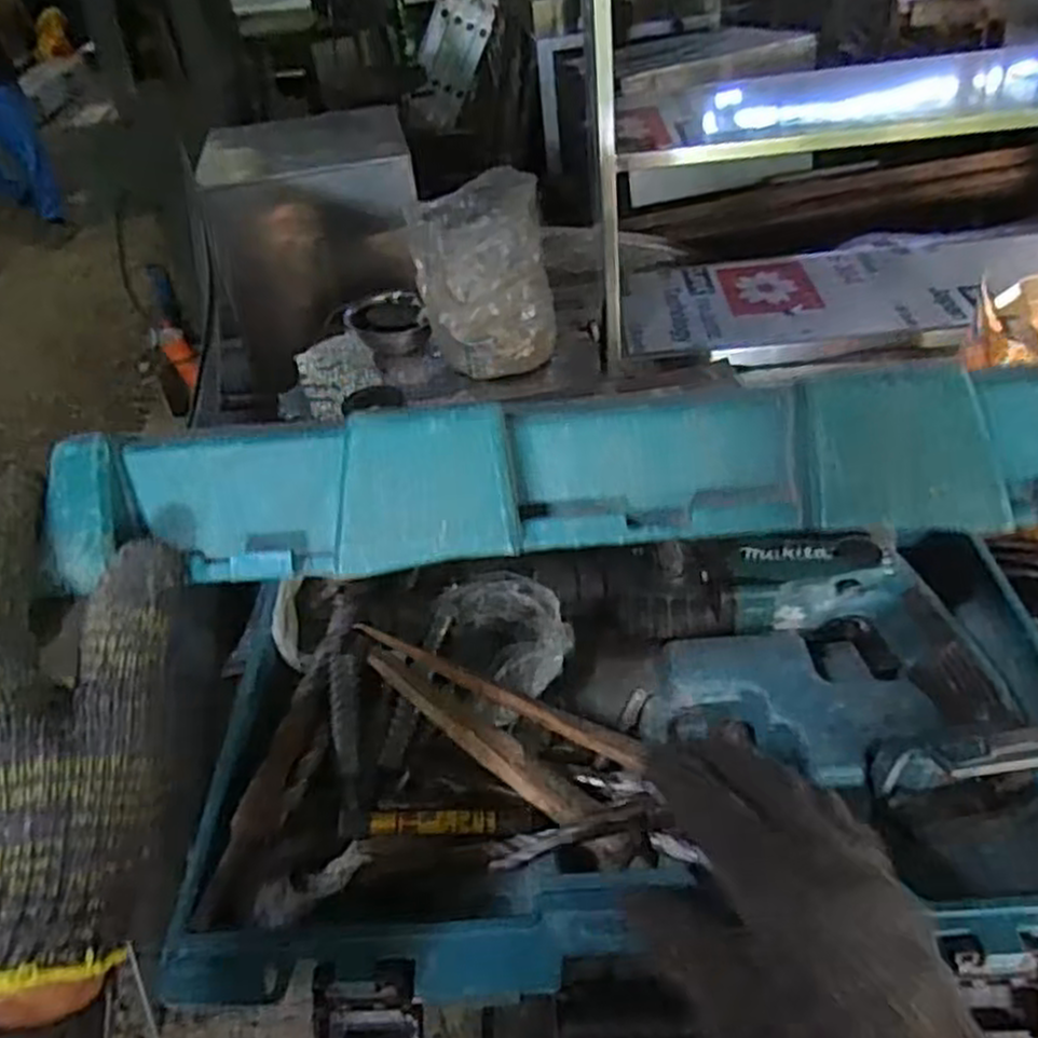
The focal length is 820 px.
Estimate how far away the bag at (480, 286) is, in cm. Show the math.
Edges: (488, 169), (518, 376)
Actual size ≈ 30.0 cm
Size in pixels = sqrt((518 - 488)^2 + (376 - 169)^2) = 209 px
Depth = focal length * actual size / size in pixels = 820 * 30.0 / 209 = 117.7 cm
